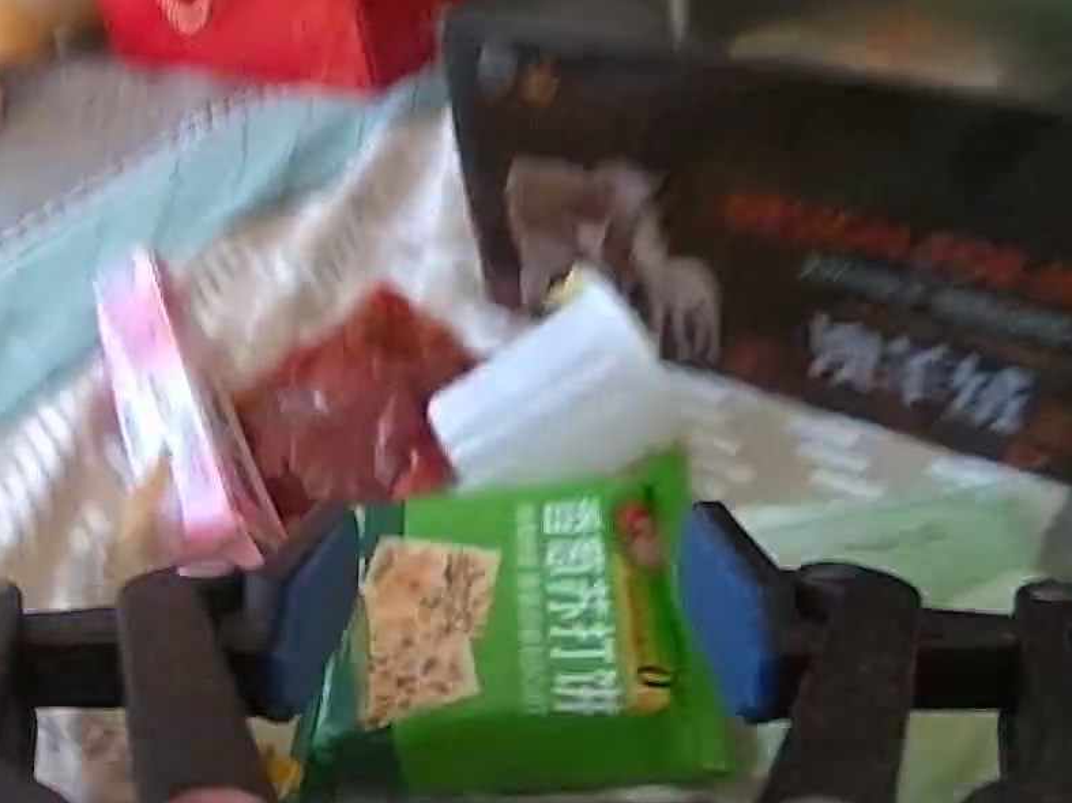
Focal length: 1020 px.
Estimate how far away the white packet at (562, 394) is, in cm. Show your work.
Physical span ≈ 4.7 cm
Endpoints: (451, 460), (649, 344)
Span in pixels = √((649 - 451)² + (460 - 344)²) = 229 px
Depth = focal length × physical span / span in pixels = 1020 × 4.7 / 229 = 20.9 cm
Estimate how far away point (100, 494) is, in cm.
23.7
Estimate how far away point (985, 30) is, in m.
0.268
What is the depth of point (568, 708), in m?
0.146
